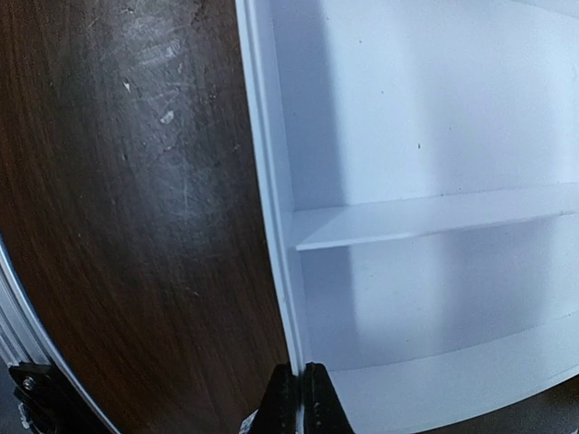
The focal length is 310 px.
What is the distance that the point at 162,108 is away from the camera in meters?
0.10

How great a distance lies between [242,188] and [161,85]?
0.163 ft

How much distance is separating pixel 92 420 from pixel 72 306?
11.9cm

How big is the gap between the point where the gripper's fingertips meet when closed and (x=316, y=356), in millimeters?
41

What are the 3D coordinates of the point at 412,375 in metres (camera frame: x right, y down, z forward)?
(0.059, 0.080, 0.130)

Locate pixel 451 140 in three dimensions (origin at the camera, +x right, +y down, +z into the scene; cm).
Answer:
(5.9, -2.8, 10.2)

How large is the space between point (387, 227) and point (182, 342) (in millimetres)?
109

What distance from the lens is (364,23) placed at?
0.09m

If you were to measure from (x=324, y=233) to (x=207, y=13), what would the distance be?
0.290ft

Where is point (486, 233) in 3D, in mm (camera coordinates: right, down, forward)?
(82, 8, 113)

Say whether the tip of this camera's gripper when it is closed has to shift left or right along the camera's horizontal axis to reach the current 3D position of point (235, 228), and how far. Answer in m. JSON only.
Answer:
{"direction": "left", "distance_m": 0.024}

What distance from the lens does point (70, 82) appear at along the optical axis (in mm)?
97

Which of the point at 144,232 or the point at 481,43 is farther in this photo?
the point at 144,232

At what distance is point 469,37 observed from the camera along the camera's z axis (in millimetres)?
86

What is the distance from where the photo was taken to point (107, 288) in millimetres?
127

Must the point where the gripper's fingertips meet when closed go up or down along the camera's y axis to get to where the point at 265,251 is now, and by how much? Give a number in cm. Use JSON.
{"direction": "up", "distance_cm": 4.0}

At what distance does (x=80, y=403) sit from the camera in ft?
0.52

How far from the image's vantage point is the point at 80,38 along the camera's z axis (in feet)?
0.30

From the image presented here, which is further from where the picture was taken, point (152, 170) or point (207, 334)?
point (207, 334)

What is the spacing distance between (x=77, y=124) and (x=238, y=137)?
0.237 ft

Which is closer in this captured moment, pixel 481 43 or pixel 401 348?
pixel 481 43

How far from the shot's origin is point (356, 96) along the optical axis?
98 millimetres

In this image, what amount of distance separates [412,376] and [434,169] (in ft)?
0.33

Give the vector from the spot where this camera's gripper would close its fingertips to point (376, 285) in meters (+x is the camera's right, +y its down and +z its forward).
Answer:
(0.032, -0.026, 0.028)

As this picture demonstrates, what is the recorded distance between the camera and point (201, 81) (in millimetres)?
98
